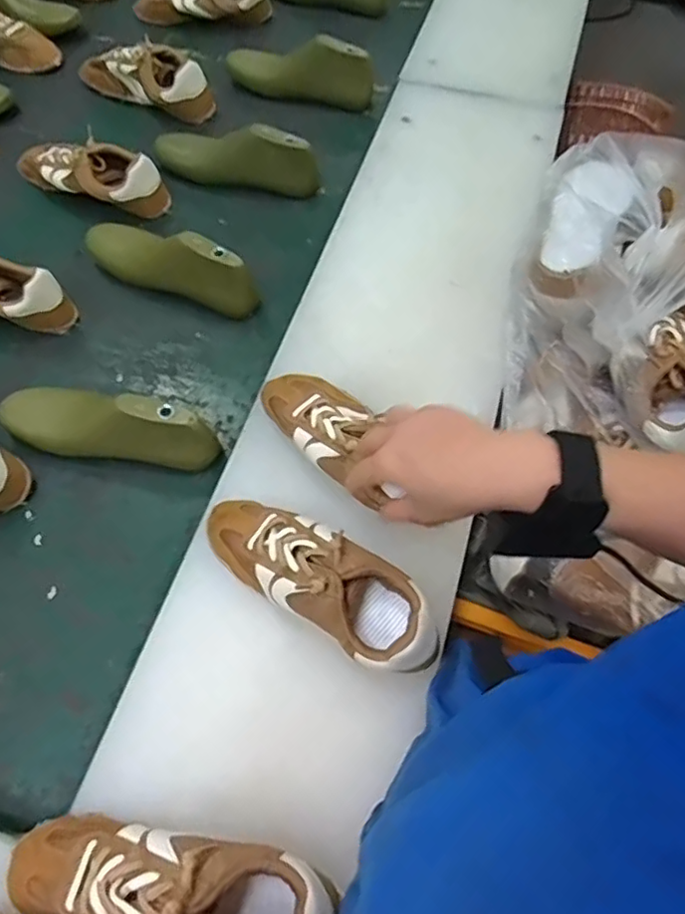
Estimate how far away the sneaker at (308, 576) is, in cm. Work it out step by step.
Opposite edges: (214, 505), (436, 659)
Actual size across the view ≈ 22.2 cm
Apparent size = sqrt((436 - 214)^2 + (659 - 505)^2) = 270 px
Focal length ≈ 610 px
Distance from the camera = focal length * actual size / apparent size = 610 * 22.2 / 270 = 50.2 cm
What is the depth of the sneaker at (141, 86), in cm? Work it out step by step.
Opposite edges: (80, 66), (216, 110)
Actual size across the view ≈ 21.6 cm
Apparent size = sqrt((216 - 80)^2 + (110 - 66)^2) = 143 px
Distance from the camera = focal length * actual size / apparent size = 610 * 21.6 / 143 = 92.1 cm
